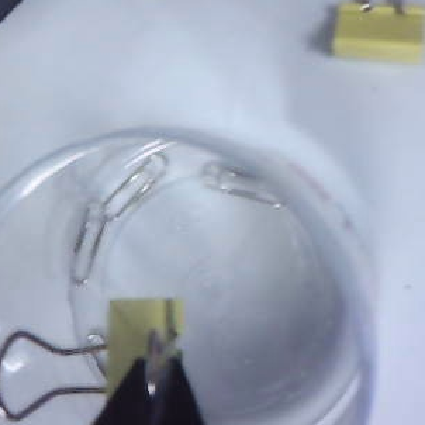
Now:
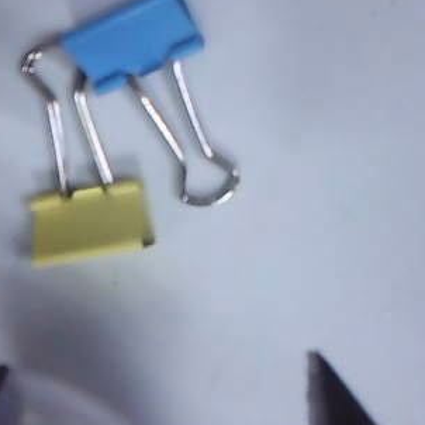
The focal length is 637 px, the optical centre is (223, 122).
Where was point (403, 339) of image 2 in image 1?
out of view
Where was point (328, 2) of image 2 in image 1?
out of view
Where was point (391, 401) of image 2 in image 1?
out of view
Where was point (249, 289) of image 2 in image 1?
out of view
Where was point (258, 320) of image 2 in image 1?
out of view
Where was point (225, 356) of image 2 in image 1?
out of view
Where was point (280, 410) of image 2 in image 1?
out of view
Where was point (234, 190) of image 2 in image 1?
out of view
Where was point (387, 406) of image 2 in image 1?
out of view
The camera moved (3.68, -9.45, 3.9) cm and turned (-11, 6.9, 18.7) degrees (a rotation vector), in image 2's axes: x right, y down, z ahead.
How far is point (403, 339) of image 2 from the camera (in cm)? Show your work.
Same point in image 1: out of view, so can't triangulate
Depth ≈ 14.6 cm
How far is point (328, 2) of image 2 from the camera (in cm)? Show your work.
Same point in image 1: out of view, so can't triangulate
Depth ≈ 13.3 cm
